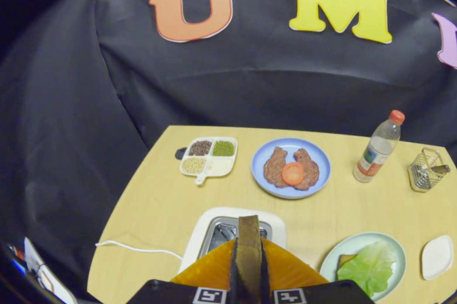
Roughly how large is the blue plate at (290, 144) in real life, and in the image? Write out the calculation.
True span ≈ 21.0 cm
Edges: (252, 168), (330, 168)
Span in pixels = 330 − 252 = 78 px
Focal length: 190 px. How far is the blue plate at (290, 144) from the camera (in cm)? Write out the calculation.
Distance = focal length × true span / span in pixels = 190 × 21.0 / 78 = 51.2 cm
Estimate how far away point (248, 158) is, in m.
0.534
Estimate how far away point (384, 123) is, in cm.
32.4
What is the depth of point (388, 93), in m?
0.532
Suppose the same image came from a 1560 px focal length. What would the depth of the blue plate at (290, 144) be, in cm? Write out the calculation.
Distance = focal length × true span / span in pixels = 1560 × 21.0 / 78 = 420.0 cm
